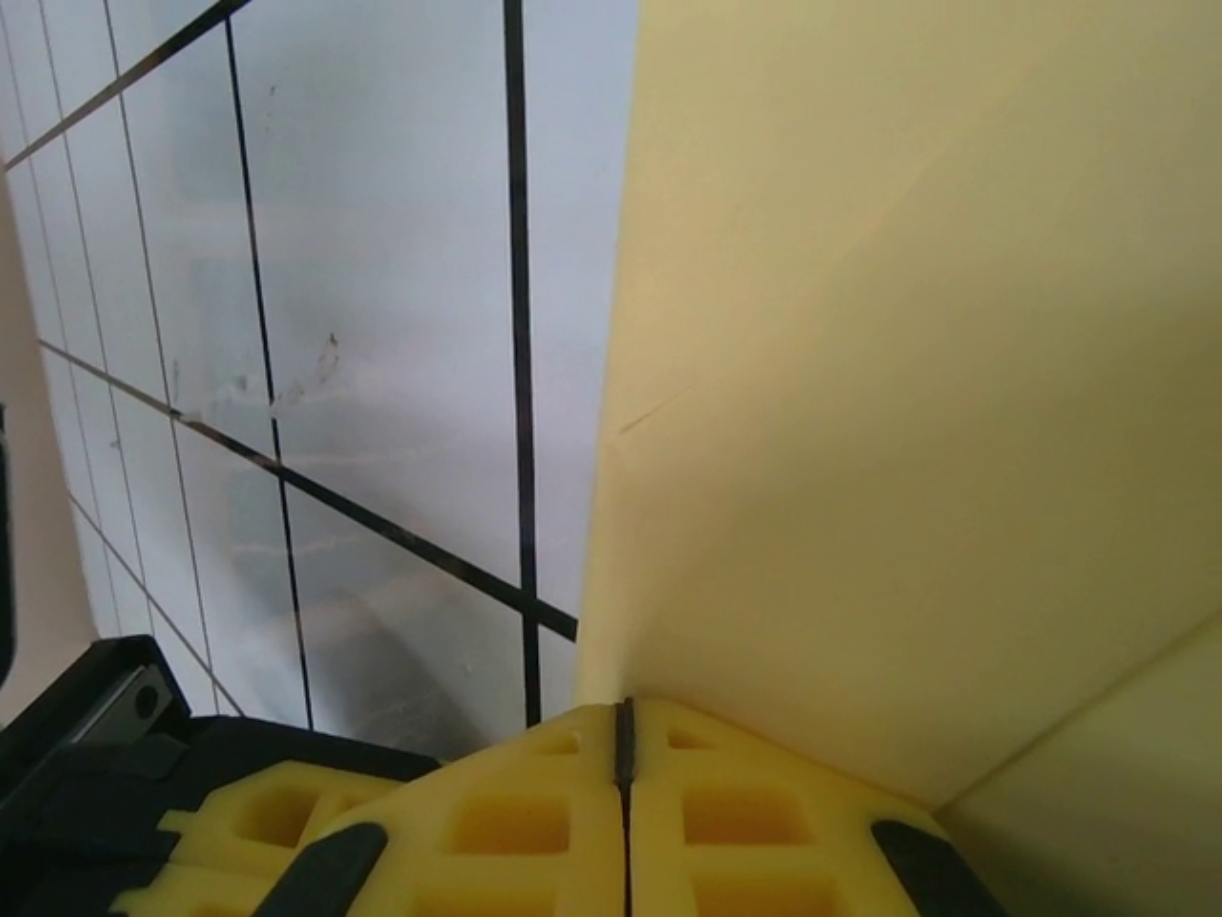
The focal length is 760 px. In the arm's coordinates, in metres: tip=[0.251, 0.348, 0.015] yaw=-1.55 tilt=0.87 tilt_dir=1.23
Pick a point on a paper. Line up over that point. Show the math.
Paper: pixel (917, 383)
Where the gripper would land: (652, 731)
Error right in the image ≈ 0.033 m
Error up in the image ≈ 0.046 m
Image right, in the arm's axes = (cos(yaw), sin(yaw)) = (cos(-1.55), sin(-1.55)) = (0.021, -1.000)
Image up, in the arm's axes = (-sin(yaw), cos(yaw)) = (1.000, 0.021)
Move = error right × image right + error up × image up = 0.033 × (0.021, -1.000) + 0.046 × (1.000, 0.021) = (0.047, -0.032) m
Goal = tip + move = (0.251, 0.348) + (0.047, -0.032) = (0.298, 0.316) m
Length of the move = √(0.047² + (-0.032)²) = 0.057 m
Lined up already (within 0.02 m)? 0.057 ≥ 0.02, so no
